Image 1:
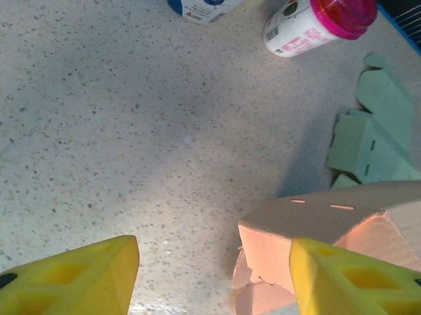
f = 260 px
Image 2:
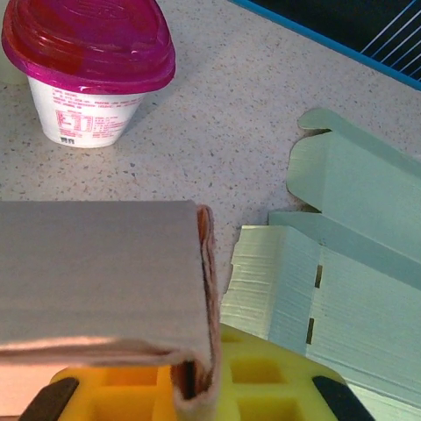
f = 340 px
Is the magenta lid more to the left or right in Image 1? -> right
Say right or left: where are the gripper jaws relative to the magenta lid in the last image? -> right
